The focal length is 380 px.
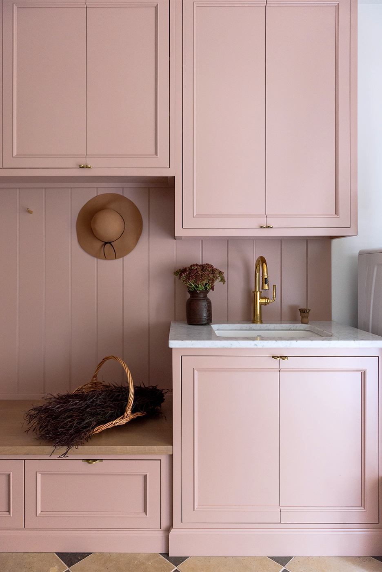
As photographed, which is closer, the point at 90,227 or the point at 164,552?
the point at 164,552

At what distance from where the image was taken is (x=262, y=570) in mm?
1521

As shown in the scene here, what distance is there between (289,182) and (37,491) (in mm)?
1785

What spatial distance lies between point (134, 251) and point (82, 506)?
127cm

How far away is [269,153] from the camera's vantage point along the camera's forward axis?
180 cm

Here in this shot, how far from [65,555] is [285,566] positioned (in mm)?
918

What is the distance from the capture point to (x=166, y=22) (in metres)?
1.78

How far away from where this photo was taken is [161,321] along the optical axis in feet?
7.13

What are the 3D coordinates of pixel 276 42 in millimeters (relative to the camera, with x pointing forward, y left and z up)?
(1779, -401, 1146)

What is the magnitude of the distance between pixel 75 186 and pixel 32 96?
19.4 inches

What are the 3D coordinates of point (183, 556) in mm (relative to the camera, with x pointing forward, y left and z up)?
(1599, 34, -1141)

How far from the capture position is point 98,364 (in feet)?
7.17

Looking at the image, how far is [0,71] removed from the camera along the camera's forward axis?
5.91ft

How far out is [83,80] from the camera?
179cm

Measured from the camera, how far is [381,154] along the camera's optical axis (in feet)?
6.98

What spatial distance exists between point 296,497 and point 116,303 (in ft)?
4.29

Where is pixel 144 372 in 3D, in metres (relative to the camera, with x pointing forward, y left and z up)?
(2.17, 0.26, -0.49)

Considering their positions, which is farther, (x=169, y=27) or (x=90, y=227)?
(x=90, y=227)

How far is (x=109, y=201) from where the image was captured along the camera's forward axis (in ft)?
7.05

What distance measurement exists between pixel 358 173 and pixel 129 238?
4.37 feet
